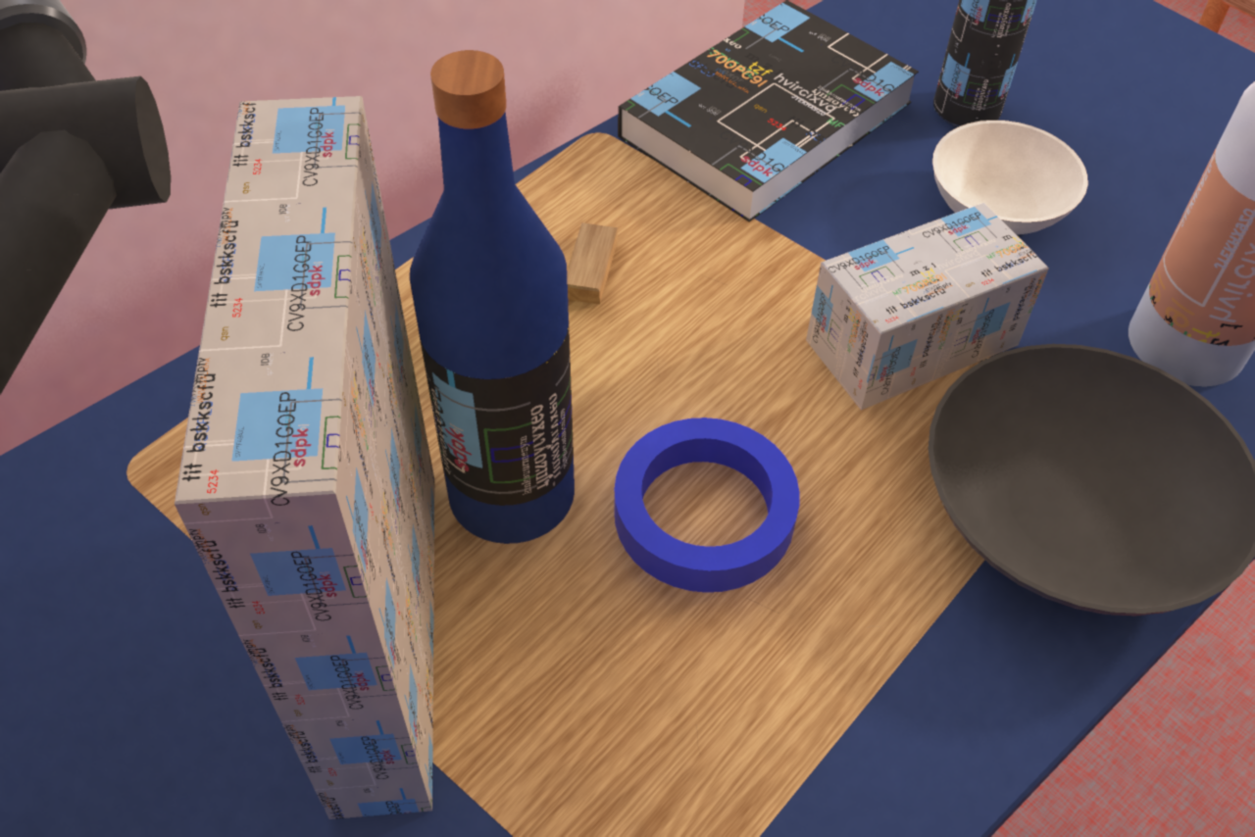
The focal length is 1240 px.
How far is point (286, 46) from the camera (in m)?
1.077
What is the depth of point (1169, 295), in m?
0.772
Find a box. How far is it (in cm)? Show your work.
Pixel: (923, 304)
Edge pixels: (813, 347), (1036, 255)
Size in the image = √((1036 - 813)² + (347 - 255)²) = 241 px
Actual size ≈ 14.8 cm
Distance from the camera = focal length · actual size / size in the image = 1240 · 14.8 / 241 = 76.1 cm
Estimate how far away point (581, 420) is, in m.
0.777
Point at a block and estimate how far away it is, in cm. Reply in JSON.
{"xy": [590, 263], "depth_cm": 84.2}
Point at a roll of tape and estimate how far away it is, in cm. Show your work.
Pixel: (692, 559)
Edge pixels: (613, 495), (797, 514)
Size in the image = √((797 - 613)² + (514 - 495)²) = 185 px
Actual size ≈ 10.6 cm
Distance from the camera = focal length · actual size / size in the image = 1240 · 10.6 / 185 = 71.0 cm
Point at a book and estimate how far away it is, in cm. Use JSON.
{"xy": [766, 108], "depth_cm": 92.3}
